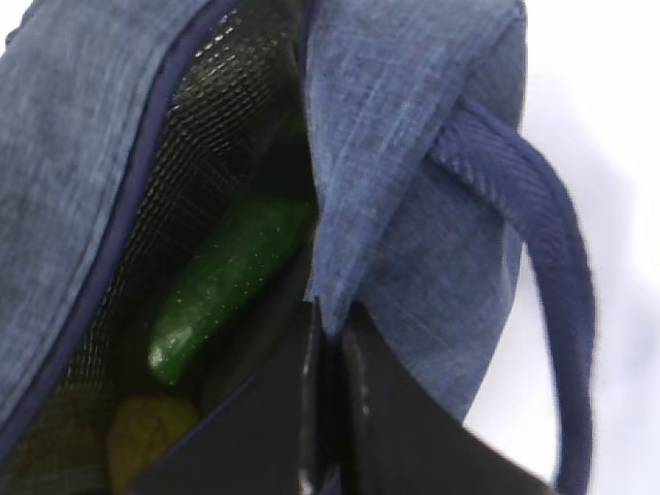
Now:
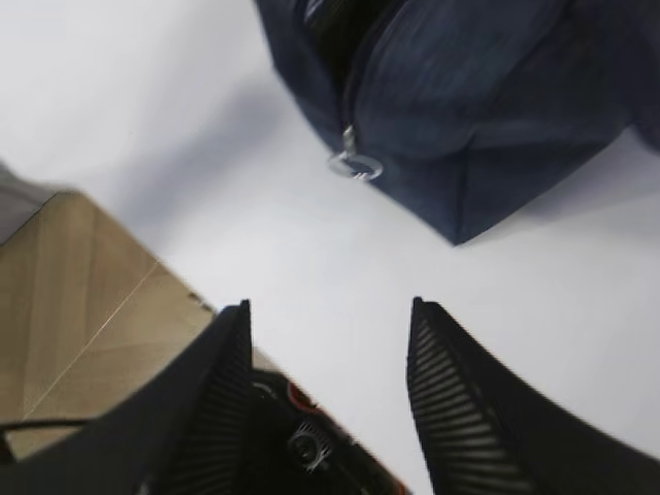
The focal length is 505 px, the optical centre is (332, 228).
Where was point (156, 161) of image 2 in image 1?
out of view
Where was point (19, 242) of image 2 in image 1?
out of view
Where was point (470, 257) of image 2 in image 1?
out of view
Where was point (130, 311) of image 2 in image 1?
out of view
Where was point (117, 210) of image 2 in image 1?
out of view
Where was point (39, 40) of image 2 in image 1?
out of view
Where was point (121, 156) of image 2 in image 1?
out of view
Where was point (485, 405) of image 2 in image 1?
on the gripper
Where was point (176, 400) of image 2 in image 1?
on the gripper
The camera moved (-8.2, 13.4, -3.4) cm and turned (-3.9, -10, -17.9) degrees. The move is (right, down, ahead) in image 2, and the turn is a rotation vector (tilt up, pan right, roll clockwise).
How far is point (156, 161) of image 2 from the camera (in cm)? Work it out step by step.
In image 1: out of view, so can't triangulate
Depth by eye ~ 38.1 cm
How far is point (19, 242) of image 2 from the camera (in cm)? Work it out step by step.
In image 1: out of view, so can't triangulate
Depth by eye ~ 140.2 cm
